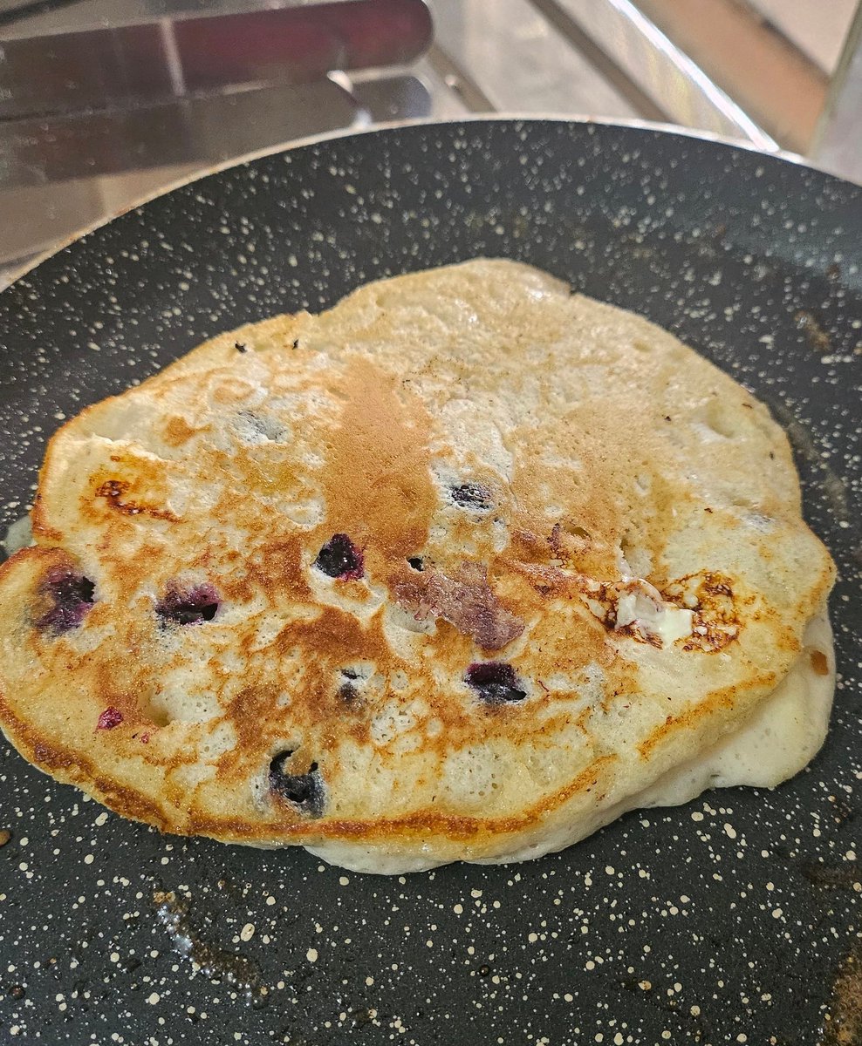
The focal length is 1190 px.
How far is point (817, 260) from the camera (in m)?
0.304
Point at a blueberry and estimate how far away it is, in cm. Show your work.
Location: (188, 605)
Opposite edges: (156, 608), (218, 601)
Span in pixels = √((218 − 156)² + (608 − 601)²) = 62 px
Real span ≈ 1.2 cm
Depth = focal length × real span / span in pixels = 1190 × 1.2 / 62 = 23.0 cm
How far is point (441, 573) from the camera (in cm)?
23.2
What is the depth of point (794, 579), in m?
0.235
